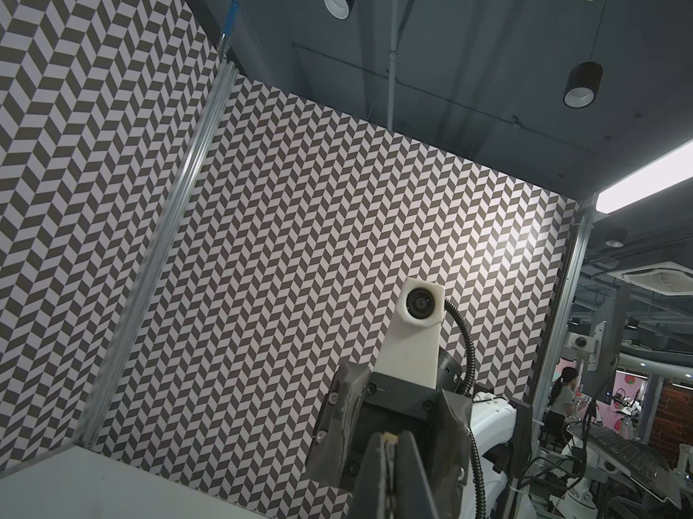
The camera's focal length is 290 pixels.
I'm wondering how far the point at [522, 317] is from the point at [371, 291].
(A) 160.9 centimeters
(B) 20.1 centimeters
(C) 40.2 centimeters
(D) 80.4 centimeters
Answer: C
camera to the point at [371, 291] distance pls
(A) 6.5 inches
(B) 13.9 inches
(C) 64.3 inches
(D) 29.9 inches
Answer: D
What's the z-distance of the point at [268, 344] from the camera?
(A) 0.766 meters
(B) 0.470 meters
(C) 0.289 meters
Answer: A
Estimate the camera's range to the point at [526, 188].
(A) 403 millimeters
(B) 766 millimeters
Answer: B
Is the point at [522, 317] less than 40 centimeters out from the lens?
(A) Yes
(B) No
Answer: B
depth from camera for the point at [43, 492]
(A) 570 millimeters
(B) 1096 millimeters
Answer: A
